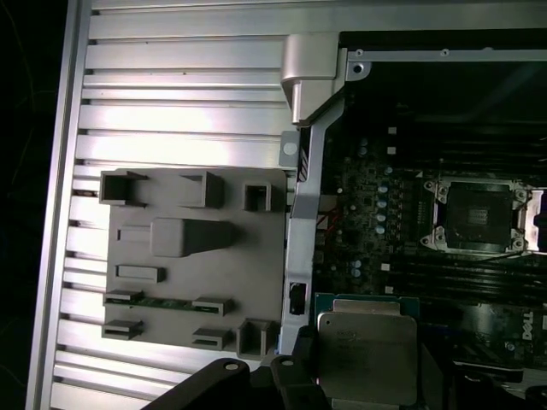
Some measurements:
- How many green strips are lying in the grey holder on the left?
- Just one
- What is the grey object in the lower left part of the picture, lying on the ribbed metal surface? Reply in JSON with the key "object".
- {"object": "grey holder with raised brackets"}
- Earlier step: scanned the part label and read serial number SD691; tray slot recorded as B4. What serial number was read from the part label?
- The serial number read from the label was SD691.
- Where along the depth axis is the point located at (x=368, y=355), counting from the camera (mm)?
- 147 mm
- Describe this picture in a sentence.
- A gripper at the bottom edge holds a square metal-topped chip over an open Dell computer chassis, next to a grey holder with raised brackets on a ribbed metal surface.
